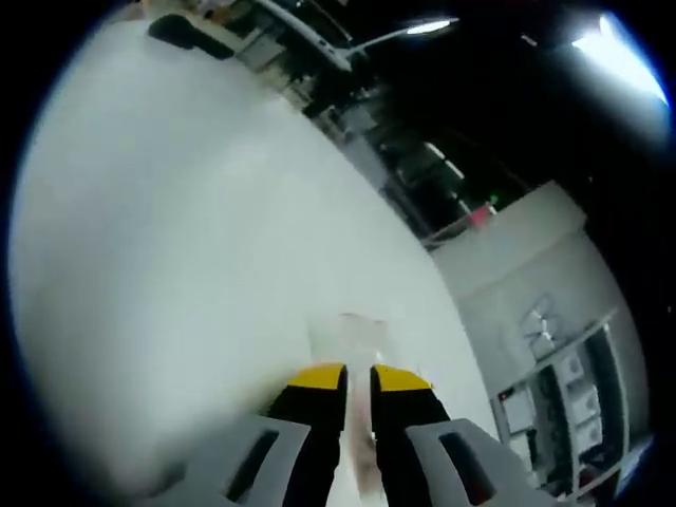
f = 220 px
The photo places pixel (174, 270) at a depth of 7.7 centimetres.
In this photo, of pixel (333, 337) and pixel (410, 209), the more distant one is pixel (410, 209).
Measured from the camera, pixel (529, 299) is 216.5 centimetres away.
The distance from pixel (333, 337) to pixel (174, 270) is 10.9 centimetres.
The direct distance between pixel (456, 288) and pixel (529, 299) works out to 103.8 centimetres.
Pixel (456, 288) sits deeper in the scene than pixel (193, 310), by 255.8 centimetres.
The z-distance from the camera to pixel (389, 303) is 26.8 centimetres.
From pixel (410, 209) to pixel (389, 303) it is 229.6 centimetres.
